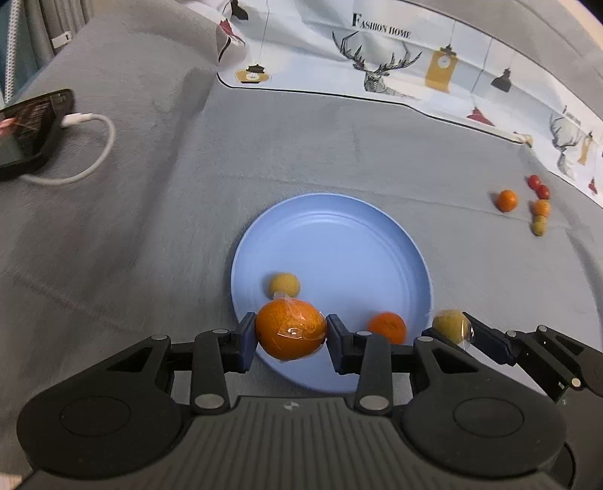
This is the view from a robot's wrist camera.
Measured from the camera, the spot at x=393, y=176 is 35.5 cm away.
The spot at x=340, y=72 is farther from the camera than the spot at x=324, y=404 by 39.7 cm.
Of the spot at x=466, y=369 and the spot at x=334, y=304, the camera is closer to the spot at x=466, y=369.
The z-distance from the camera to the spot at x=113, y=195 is 18.5 cm.
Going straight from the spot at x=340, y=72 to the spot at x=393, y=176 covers 26.9 cm.
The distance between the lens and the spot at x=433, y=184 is 36.2 cm.
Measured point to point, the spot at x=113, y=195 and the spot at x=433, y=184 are 39.0 cm apart.
